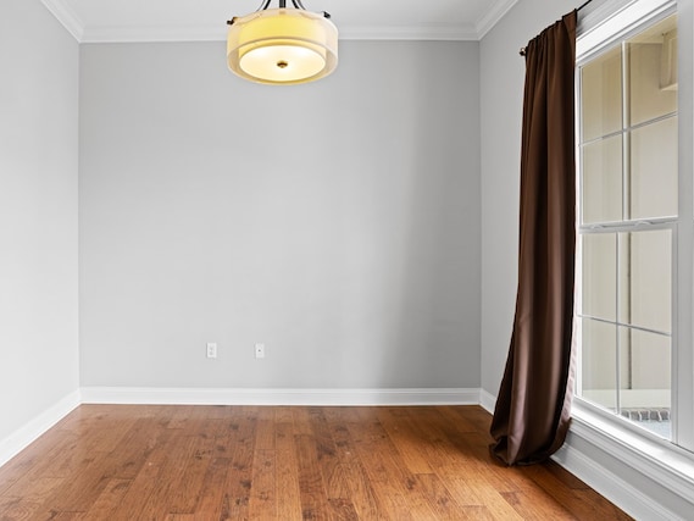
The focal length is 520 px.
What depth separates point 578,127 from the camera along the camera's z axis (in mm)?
2937

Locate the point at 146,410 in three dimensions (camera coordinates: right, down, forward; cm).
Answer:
(-148, 111, 379)

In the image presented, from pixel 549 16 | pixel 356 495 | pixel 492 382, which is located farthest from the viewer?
pixel 492 382

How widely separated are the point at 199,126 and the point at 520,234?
2.49m

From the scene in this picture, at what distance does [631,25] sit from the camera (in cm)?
254

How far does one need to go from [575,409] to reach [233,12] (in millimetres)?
3391

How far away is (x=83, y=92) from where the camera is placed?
12.9 feet

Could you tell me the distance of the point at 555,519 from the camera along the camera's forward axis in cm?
231

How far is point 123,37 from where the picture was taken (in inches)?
155

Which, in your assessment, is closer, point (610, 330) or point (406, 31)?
point (610, 330)

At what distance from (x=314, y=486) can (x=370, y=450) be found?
0.57 metres

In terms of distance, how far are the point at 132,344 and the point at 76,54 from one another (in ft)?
7.42

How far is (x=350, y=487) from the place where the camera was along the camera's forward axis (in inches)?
102

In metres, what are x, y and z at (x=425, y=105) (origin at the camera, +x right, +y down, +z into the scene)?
(0.61, -1.21, 4.06)

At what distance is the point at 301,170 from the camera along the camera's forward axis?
4014 millimetres

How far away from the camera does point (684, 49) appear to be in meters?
2.16

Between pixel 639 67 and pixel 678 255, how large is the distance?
0.99 meters

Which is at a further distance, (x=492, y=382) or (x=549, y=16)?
(x=492, y=382)

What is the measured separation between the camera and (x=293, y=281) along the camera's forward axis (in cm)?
403

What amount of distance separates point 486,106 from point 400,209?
39.3 inches

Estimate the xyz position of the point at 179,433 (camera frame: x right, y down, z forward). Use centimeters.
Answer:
(-108, 112, 331)

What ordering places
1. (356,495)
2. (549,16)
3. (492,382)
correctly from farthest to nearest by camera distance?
(492,382) → (549,16) → (356,495)

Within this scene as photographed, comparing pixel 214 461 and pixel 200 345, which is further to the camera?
pixel 200 345
